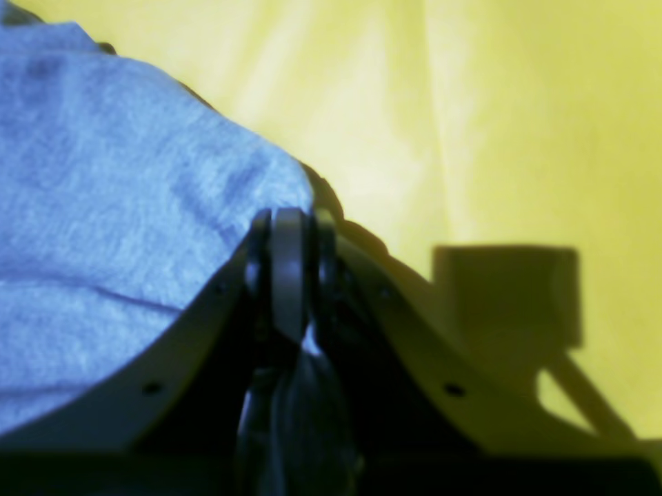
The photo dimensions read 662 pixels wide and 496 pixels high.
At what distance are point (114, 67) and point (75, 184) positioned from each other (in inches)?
1.75

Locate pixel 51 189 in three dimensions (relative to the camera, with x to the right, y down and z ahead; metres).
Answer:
(-0.104, -0.022, 0.132)

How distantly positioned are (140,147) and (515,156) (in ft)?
0.428

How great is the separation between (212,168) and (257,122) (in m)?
0.034

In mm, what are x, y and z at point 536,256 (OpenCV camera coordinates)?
(67, 3, 130)

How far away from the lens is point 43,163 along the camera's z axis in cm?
13.2

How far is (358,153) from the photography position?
0.462ft

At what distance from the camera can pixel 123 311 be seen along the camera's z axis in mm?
125

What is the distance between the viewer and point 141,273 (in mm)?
127

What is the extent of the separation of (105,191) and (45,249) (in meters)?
0.032

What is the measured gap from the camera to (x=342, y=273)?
0.318ft

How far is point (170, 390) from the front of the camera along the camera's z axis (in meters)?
0.055

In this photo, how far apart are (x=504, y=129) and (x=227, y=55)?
0.361 ft

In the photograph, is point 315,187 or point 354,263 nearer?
point 354,263

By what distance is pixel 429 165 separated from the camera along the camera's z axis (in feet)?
0.453

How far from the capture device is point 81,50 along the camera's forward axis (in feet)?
0.454

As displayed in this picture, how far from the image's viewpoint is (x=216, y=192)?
122 millimetres

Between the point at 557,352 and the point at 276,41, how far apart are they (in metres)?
0.151

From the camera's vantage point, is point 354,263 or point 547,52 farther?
point 547,52

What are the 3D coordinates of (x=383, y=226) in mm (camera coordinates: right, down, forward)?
(18, -7, 136)
